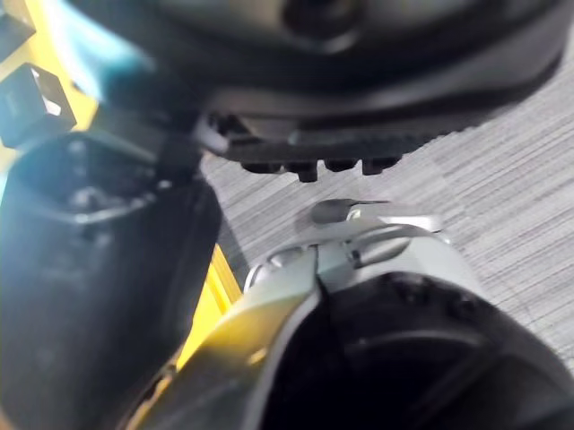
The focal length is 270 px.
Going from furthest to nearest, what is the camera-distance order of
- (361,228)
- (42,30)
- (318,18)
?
(42,30), (361,228), (318,18)

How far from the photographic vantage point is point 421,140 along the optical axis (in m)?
0.071

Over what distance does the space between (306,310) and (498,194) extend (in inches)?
27.29

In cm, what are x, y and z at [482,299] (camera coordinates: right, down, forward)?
(7.2, 3.0, 10.3)

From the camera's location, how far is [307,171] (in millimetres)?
114

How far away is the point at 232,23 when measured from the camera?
0.147 feet

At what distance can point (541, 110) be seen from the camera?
595 millimetres

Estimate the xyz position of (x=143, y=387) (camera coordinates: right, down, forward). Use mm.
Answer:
(-35, 39, 64)

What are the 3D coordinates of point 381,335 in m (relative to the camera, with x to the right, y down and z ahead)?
(0.029, 0.037, 0.087)

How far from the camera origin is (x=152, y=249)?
6.4 cm

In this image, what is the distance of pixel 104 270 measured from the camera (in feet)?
0.198

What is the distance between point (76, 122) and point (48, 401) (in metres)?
0.612

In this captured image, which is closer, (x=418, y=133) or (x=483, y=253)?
(x=418, y=133)

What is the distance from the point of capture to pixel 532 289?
0.596 metres

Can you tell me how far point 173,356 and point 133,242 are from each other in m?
0.032

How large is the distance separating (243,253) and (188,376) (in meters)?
0.659

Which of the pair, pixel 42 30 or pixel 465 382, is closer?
pixel 465 382

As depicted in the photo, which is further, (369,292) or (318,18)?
(369,292)

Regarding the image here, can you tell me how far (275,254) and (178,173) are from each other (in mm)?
155

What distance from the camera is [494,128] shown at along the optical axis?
61.1cm

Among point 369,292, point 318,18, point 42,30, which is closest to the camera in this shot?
point 318,18

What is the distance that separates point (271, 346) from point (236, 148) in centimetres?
5.6

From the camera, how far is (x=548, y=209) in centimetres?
59.0
